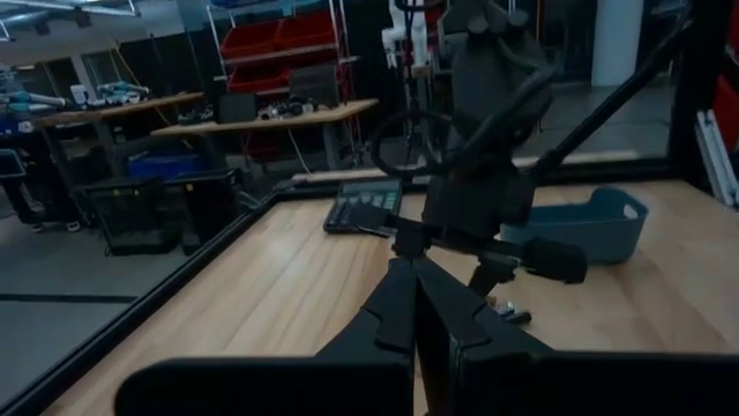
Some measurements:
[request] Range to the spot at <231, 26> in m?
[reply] roughly 3.46 metres
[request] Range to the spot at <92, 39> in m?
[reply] roughly 3.97 metres
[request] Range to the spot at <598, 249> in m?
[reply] roughly 0.41 metres
